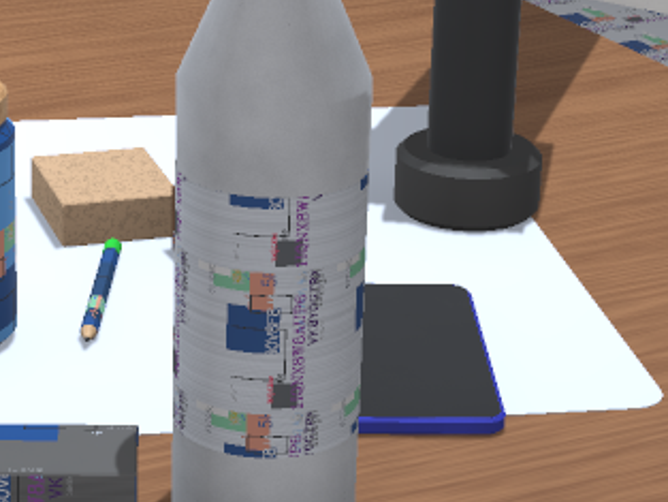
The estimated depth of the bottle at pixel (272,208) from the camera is 94.5 cm.
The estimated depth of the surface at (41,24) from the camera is 164.5 cm.
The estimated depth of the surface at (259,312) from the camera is 96.1 cm.
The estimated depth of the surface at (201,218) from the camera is 95.8 cm.
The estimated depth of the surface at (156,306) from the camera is 121.8 cm.
